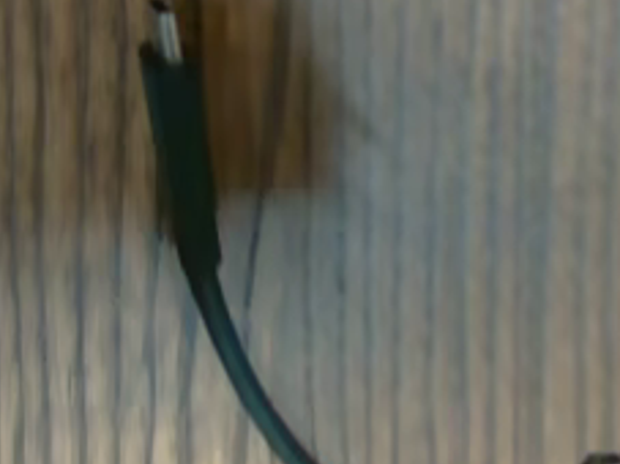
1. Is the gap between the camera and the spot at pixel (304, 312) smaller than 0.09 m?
No.
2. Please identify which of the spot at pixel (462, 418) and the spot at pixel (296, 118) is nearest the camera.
It's the spot at pixel (296, 118).
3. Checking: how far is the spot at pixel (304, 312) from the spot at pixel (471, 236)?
Straight line: 0.031 m.
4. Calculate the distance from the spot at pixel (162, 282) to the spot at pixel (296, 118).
Just about 0.033 m.
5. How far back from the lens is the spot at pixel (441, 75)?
Somewhere near 0.138 m.
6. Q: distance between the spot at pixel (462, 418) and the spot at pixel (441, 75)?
Best guess: 0.067 m.
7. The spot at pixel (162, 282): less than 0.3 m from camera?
Yes.
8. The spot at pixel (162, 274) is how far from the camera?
The depth is 0.137 m.
